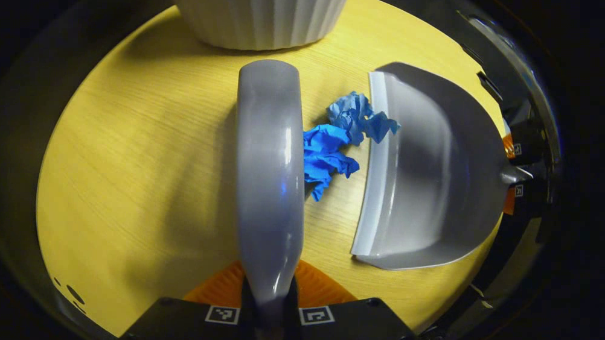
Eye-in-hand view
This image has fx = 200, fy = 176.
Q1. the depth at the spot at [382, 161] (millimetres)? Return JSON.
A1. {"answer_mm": 172}

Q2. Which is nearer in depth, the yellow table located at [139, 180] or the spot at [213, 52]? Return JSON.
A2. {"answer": "yellow table located at [139, 180]"}

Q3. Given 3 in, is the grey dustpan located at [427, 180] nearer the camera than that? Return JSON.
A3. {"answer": false}

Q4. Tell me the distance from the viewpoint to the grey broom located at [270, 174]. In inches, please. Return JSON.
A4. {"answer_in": 3.4}

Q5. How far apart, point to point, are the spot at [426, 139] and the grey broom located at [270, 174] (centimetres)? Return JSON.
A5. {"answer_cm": 19.1}

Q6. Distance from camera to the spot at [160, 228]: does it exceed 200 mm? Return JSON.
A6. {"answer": false}

